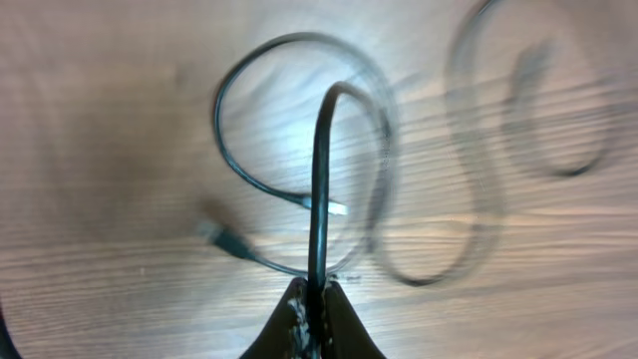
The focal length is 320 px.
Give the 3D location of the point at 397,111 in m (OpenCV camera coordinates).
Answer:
(0.060, -0.054, 0.254)

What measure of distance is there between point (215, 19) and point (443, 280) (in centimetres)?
27.9

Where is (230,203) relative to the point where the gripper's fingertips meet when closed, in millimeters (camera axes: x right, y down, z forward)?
(-65, -16, 143)

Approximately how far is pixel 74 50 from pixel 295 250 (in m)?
0.200

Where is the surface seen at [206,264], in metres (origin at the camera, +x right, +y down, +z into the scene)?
(-0.085, 0.063, 0.243)

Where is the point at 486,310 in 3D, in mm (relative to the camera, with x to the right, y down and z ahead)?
(160, 125, 308)

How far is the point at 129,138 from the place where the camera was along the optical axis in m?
0.217

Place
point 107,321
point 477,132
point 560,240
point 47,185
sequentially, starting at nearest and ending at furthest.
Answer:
point 47,185 → point 107,321 → point 477,132 → point 560,240

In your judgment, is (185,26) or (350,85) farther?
(350,85)

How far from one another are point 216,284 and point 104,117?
141 mm

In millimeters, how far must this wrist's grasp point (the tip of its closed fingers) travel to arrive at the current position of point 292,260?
165

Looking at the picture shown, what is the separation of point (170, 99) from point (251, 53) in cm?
6.3

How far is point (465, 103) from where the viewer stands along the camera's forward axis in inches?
10.41

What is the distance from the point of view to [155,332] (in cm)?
24.3

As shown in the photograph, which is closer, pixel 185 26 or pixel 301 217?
pixel 185 26

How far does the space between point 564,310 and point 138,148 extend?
0.422 metres

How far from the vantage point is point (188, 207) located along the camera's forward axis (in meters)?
0.233

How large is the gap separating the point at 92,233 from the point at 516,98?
0.346 m

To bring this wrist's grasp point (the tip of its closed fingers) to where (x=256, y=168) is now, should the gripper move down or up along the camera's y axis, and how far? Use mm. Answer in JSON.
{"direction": "up", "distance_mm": 43}

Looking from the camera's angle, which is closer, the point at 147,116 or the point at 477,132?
the point at 147,116

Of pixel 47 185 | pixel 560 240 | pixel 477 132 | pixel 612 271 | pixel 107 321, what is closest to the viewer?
pixel 47 185

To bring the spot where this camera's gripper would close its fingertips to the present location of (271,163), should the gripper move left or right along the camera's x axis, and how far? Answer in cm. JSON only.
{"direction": "left", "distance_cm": 3.5}

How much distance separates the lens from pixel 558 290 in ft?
1.058

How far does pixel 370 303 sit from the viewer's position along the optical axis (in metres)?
0.279

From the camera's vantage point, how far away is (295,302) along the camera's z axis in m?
0.075

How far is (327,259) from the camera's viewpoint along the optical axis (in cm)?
26.3

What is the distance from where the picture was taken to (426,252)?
28.1 cm
